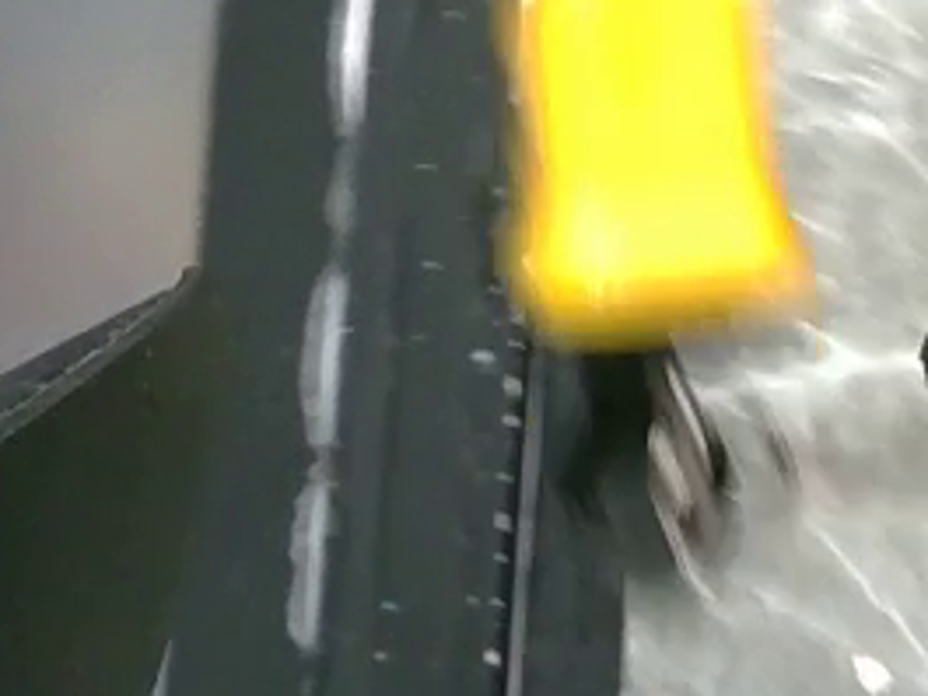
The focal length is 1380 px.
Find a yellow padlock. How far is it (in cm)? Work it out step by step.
Location: (649, 236)
Edge pixels: (517, 157), (764, 109)
Size in the image = sqrt((764 - 517)^2 + (157 - 109)^2) = 252 px
Actual size ≈ 2.5 cm
Distance from the camera = focal length * actual size / size in the image = 1380 * 2.5 / 252 = 13.7 cm
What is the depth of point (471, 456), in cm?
42.7
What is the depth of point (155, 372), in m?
0.13
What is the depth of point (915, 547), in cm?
38.8
